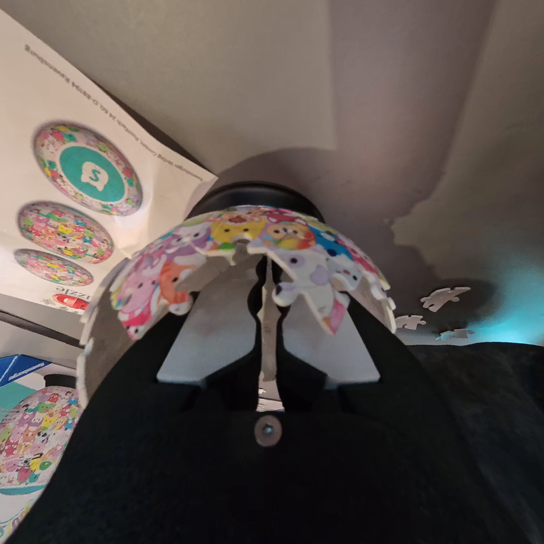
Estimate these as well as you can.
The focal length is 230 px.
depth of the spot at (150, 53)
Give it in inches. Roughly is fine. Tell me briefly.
In this image, the depth of the spot at (150, 53) is roughly 3 in.
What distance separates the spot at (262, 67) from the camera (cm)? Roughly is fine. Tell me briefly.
Seen from the camera, the spot at (262, 67) lies at a depth of 8 cm.
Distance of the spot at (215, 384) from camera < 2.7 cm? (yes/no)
No.
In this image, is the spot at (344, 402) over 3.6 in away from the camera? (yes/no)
No.
